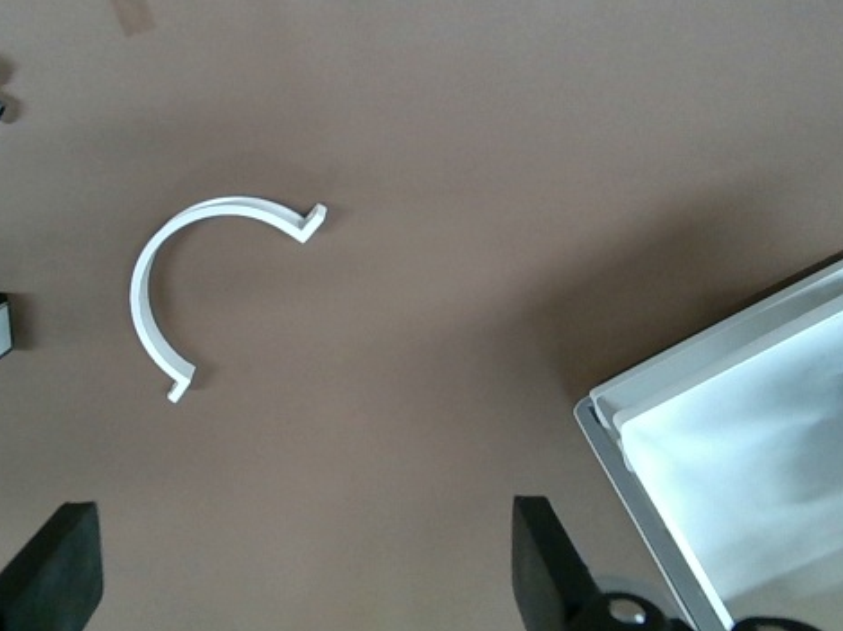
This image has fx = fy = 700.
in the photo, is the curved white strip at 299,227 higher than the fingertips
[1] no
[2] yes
2
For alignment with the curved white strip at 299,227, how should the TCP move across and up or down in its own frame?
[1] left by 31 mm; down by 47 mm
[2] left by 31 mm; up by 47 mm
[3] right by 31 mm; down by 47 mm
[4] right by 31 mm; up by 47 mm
2
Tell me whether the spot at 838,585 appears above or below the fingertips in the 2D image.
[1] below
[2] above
1
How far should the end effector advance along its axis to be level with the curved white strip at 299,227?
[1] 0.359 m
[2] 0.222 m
1
